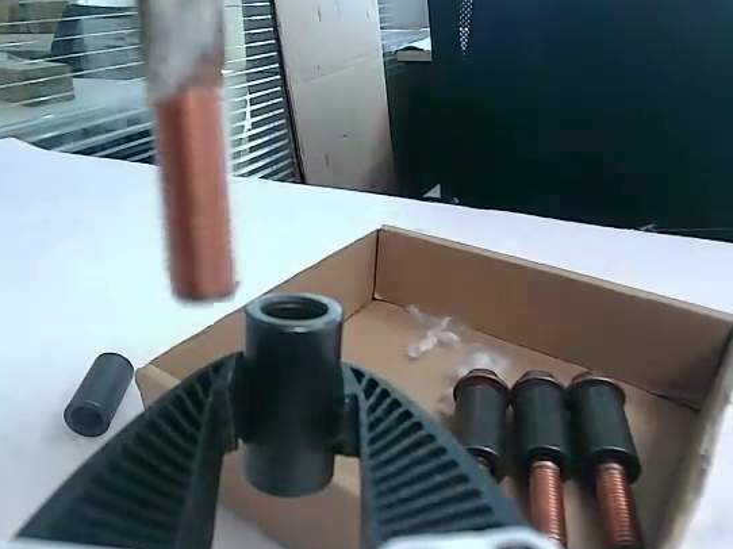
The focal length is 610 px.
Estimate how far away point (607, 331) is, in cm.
25.3
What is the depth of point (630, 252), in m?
0.39
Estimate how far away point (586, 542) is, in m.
0.19
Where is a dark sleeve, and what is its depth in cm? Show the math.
Position in the image: (294, 342)
Edges: (291, 294), (291, 496)
Size in pixels = 496 - 294 = 202 px
Real size ≈ 4.3 cm
Distance from the camera = focal length * real size / size in pixels = 610 * 4.3 / 202 = 13.0 cm
